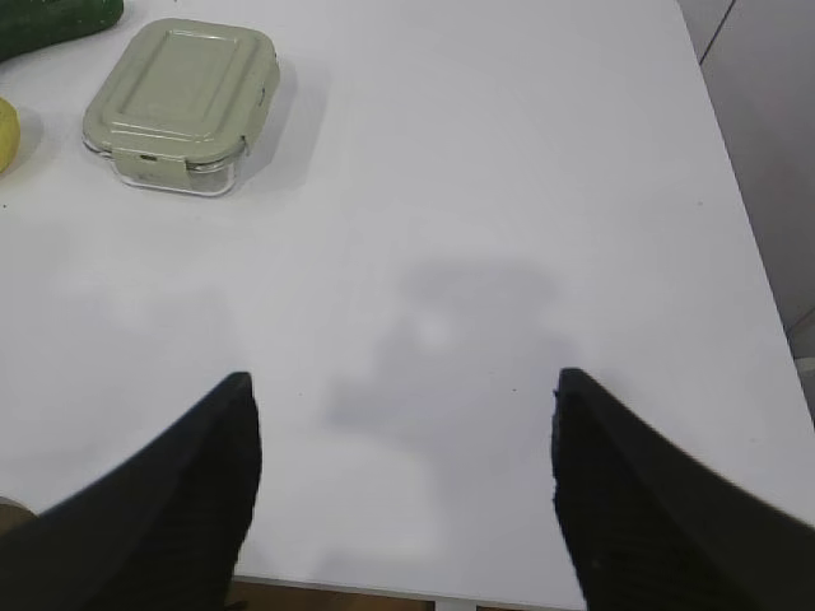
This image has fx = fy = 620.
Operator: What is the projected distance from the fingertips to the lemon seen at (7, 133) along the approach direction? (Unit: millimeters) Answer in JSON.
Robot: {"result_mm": 328}
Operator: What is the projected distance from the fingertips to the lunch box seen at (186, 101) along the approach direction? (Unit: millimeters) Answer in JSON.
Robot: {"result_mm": 325}
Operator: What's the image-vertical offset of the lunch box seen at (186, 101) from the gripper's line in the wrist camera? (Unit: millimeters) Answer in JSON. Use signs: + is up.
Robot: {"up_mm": 12}
